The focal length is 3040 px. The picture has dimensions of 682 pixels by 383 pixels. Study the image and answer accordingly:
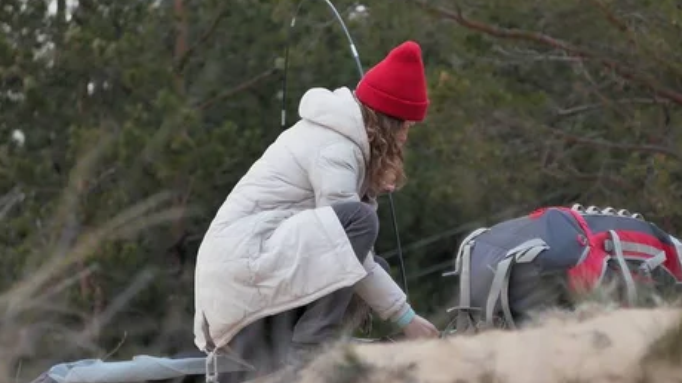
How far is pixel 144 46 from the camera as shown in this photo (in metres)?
25.6

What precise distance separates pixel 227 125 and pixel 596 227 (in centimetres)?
1596

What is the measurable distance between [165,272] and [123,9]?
409 cm

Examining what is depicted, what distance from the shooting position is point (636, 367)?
644cm

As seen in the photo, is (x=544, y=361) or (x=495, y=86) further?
(x=495, y=86)

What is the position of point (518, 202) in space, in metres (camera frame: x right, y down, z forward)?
(1.22, 0.08, 20.88)

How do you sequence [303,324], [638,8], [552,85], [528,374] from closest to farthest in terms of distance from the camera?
[528,374] → [303,324] → [638,8] → [552,85]

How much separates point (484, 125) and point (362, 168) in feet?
36.5

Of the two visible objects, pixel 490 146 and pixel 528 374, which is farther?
pixel 490 146

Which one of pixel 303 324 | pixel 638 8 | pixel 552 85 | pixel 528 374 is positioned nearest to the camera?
pixel 528 374

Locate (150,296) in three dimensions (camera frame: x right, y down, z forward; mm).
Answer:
(-1394, 765, 22244)

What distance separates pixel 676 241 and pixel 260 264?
1.38m

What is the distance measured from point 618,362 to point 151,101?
62.2 feet

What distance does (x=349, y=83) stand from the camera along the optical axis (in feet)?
83.2

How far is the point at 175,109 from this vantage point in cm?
2476

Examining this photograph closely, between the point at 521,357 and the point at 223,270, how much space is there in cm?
247

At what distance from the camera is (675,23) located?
17.7 metres

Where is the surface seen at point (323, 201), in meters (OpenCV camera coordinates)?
(-0.05, 0.03, 9.25)

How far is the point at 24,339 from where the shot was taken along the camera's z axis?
691cm

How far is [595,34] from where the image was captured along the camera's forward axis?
20.0 m

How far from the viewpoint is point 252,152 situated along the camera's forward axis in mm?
25447

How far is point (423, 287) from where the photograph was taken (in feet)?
79.9

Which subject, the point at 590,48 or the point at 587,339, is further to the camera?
the point at 590,48
